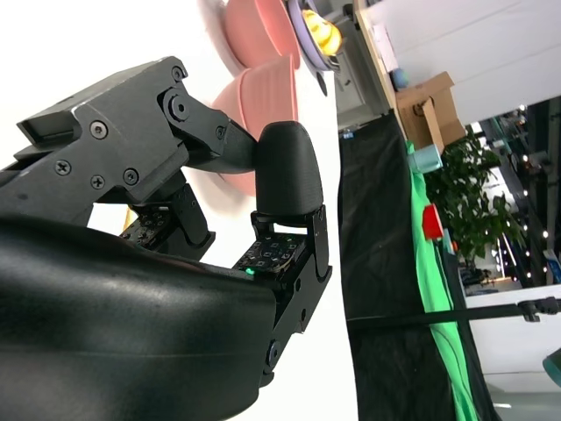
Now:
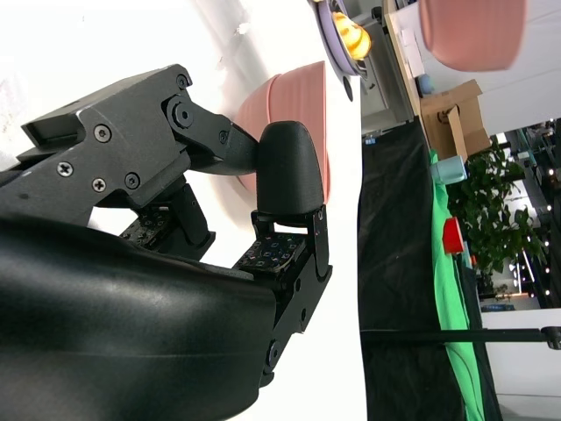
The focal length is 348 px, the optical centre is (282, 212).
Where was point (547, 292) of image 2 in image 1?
[528, 274]
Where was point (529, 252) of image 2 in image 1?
[508, 236]
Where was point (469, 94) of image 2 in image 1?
[442, 86]
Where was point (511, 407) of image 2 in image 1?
[497, 385]
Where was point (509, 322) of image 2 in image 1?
[491, 301]
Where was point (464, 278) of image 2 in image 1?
[446, 263]
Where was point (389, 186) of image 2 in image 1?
[369, 178]
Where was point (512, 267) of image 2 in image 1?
[494, 252]
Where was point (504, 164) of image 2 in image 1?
[480, 152]
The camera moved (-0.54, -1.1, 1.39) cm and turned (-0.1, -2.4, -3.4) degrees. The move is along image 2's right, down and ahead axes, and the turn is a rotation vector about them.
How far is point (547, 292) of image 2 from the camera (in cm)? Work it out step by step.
Same point in image 1: (528, 274)
Lens distortion: small
With the camera's turn undone = (528, 274) rotated by (0.1, 2.4, 3.4) degrees = (546, 291)
Shift in x = 546 − 547 = -1 px, too small to triangulate
Depth ≈ 368.5 cm
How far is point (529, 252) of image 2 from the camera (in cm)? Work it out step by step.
Same point in image 1: (508, 236)
Lens distortion: small
With the camera's turn undone = (508, 236) rotated by (0.1, 2.4, 3.4) degrees = (527, 250)
Shift in x = 527 − 529 = -2 px, too small to triangulate
Depth ≈ 320.3 cm
